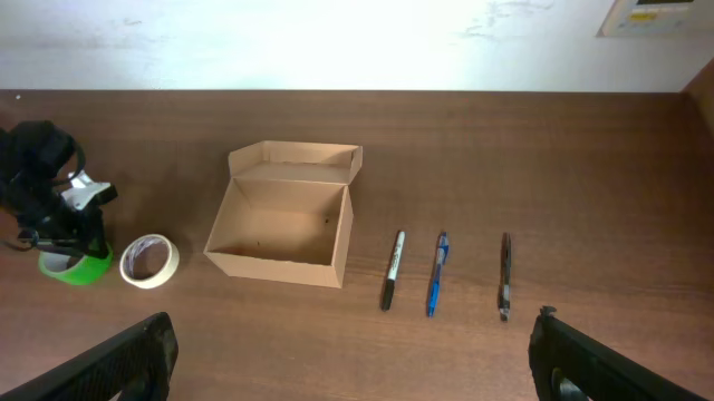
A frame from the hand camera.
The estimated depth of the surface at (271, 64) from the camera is 0.764 m.
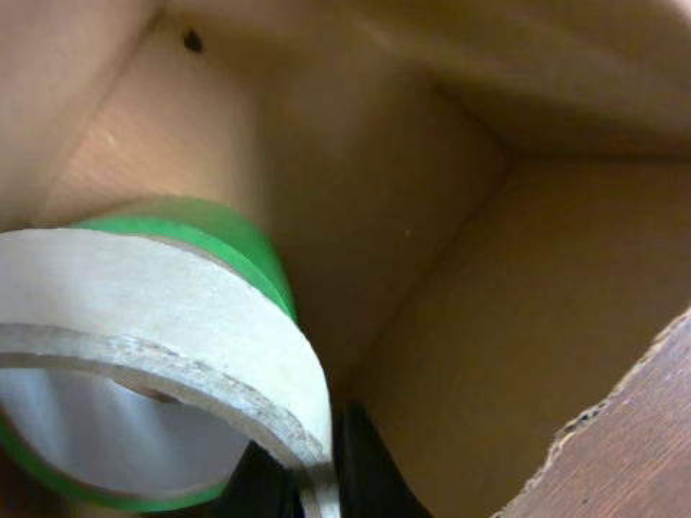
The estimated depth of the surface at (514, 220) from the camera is 0.153 m.
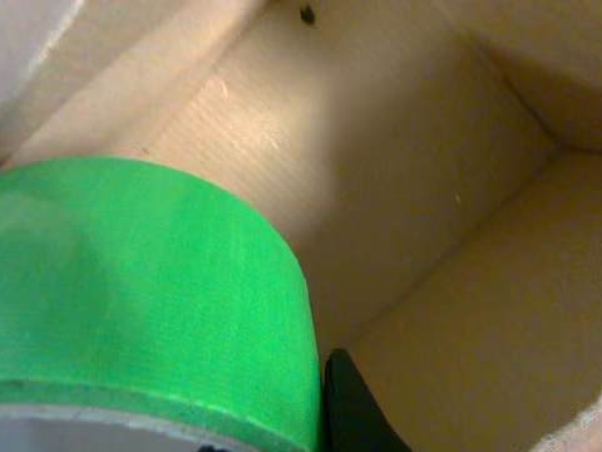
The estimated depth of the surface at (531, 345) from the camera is 0.123 m.
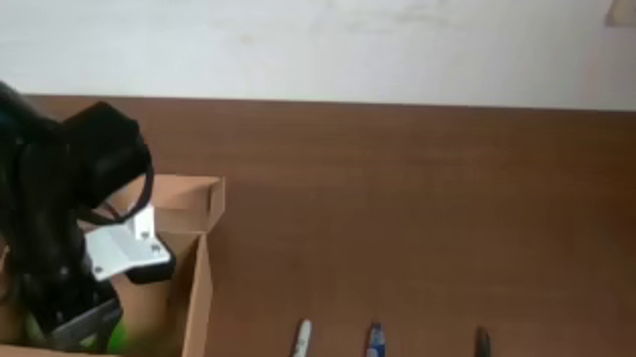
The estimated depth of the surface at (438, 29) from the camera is 0.826 m.
